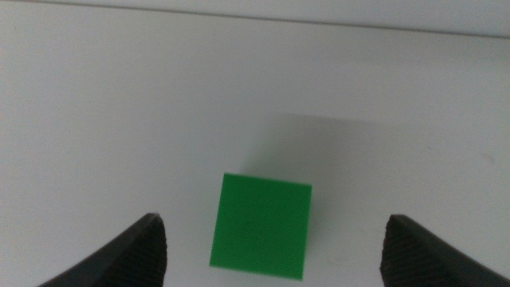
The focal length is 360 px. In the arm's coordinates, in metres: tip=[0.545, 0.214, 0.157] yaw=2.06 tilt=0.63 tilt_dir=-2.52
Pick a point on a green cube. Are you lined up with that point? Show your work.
Green cube: pixel (260, 226)
Spot straight below the gripper: (281, 240)
Gap right in the picture: about -0.011 m
Gap up in the picture: about 0.008 m
Picture right, in the arm's axes = (cos(yaw), sin(yaw)) = (cos(2.06), sin(2.06)) = (-0.470, 0.883)
Picture up, in the arm's axes = (-sin(yaw), cos(yaw)) = (-0.883, -0.470)
Move = gap right * picture right + gap up * picture up = -0.011 * (-0.470, 0.883) + 0.008 * (-0.883, -0.470) = (-0.002, -0.013) m
Target = tip + move = (0.545, 0.214) + (-0.002, -0.013) = (0.543, 0.201) m
Length of the move = sqrt((-0.002)^2 + (-0.013)^2) = 0.013 m
Lined up (within 0.02 m)? 0.013 < 0.02, so yes
